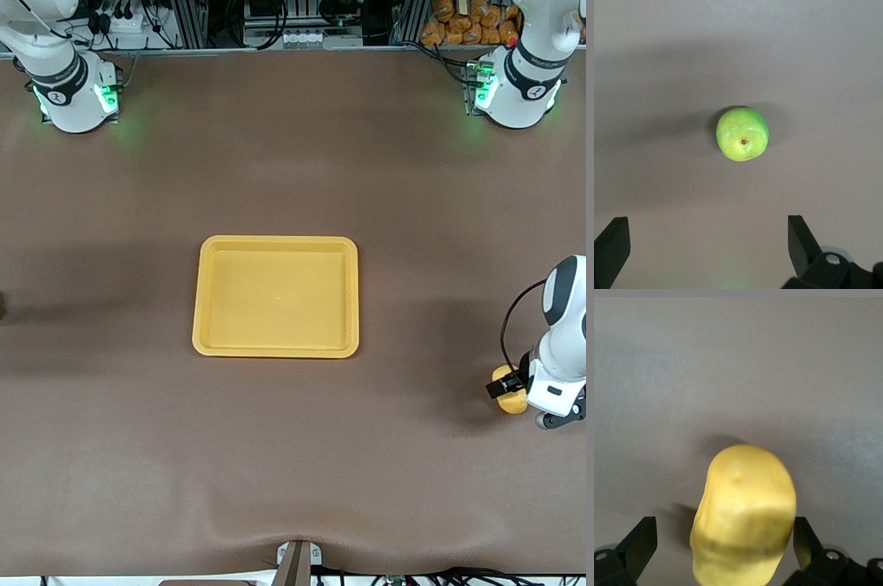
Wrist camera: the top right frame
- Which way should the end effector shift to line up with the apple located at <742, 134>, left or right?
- right
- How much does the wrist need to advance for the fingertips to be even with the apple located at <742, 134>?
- 23.8 centimeters
